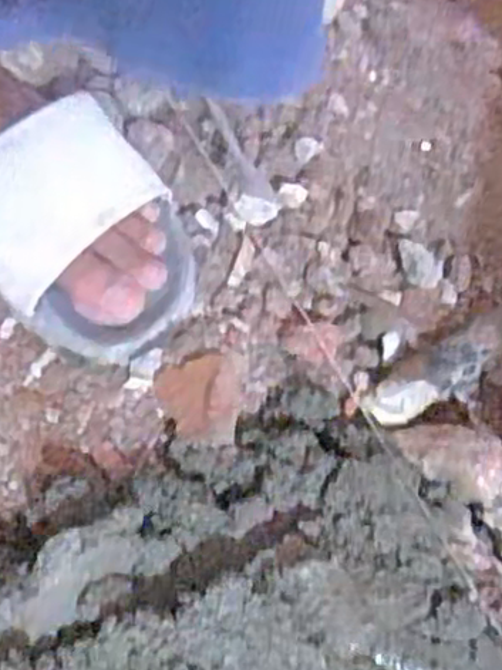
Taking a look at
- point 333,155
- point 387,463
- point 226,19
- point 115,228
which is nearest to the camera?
point 226,19

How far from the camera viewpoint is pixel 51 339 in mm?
486

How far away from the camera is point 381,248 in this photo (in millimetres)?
569

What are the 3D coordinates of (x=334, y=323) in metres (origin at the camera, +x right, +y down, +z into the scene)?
(0.046, -0.005, 0.523)

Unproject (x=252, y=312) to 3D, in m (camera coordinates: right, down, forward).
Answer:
(0.000, -0.011, 0.511)

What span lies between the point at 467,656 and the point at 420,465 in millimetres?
99

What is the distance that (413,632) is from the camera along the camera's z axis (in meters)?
0.402

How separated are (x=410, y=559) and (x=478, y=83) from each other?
374mm

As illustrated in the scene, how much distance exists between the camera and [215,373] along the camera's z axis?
1.572ft

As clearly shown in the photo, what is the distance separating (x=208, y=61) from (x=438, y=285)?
11.69 inches

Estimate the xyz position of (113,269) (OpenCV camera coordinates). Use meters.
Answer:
(-0.074, -0.034, 0.500)

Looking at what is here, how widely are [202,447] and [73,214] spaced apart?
146 millimetres

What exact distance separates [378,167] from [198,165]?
119mm

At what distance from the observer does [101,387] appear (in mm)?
488

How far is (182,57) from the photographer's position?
0.958ft

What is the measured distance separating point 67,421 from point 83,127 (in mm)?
163

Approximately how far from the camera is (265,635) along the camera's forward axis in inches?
15.01

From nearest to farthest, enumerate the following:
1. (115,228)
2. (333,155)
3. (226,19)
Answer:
(226,19), (115,228), (333,155)

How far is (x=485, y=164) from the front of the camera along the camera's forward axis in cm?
62.7

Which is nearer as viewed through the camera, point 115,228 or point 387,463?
point 387,463

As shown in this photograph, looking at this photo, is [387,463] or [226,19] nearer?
[226,19]

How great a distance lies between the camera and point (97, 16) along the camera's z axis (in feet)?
1.015
